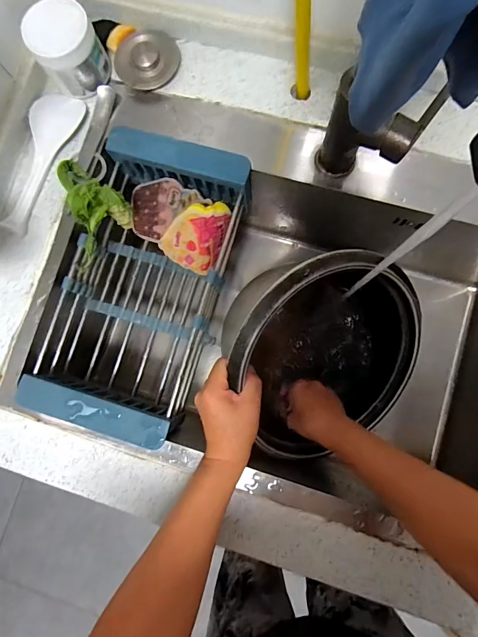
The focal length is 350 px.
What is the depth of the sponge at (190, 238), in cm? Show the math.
Endpoints: (221, 202), (182, 267)
Real span ~ 10.4 cm
Span in pixels = sqrt((221 - 182)**2 + (267 - 202)**2) = 76 px
Distance = focal length * real span / span in pixels = 350 * 10.4 / 76 = 47.9 cm
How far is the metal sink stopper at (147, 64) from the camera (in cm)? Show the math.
Endpoints: (113, 60), (181, 60)
Real span ~ 9.0 cm
Span in pixels = 181 - 113 = 68 px
Distance = focal length * real span / span in pixels = 350 * 9.0 / 68 = 46.3 cm
